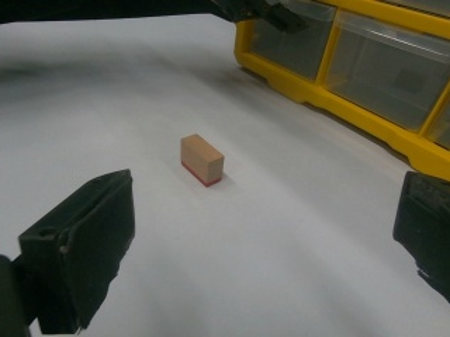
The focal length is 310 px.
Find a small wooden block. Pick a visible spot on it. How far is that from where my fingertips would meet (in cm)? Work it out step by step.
Where the fingertips would meet: pixel (257, 186), depth ≈ 11.2 cm
Small wooden block: pixel (201, 160), depth ≈ 22.3 cm
Forward = object depth - fingertip depth = 22.3 - 11.2 = 11.1 cm
Right of the fingertips ≈ -3.1 cm
Down from the fingertips ≈ -1.2 cm
Distance = √(forward² + right² + down²) = √(11.1² + (-3.1)² + (-1.2)²) = 11.6 cm
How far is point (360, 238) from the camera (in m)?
0.208
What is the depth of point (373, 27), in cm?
27.1
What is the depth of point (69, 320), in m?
0.064
